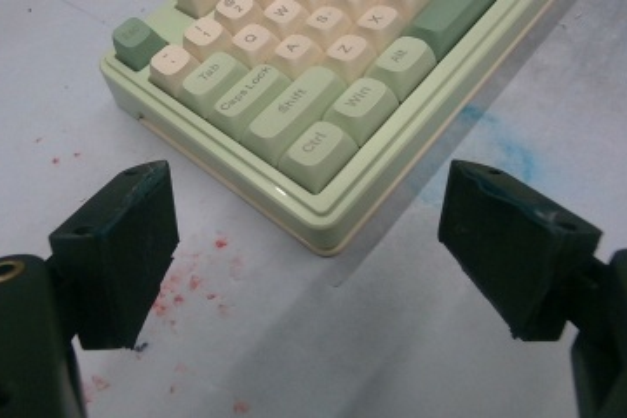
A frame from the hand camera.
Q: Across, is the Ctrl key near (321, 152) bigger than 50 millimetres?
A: no
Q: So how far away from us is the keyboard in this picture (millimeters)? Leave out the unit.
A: 135
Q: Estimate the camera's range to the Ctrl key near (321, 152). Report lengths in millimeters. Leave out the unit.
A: 122
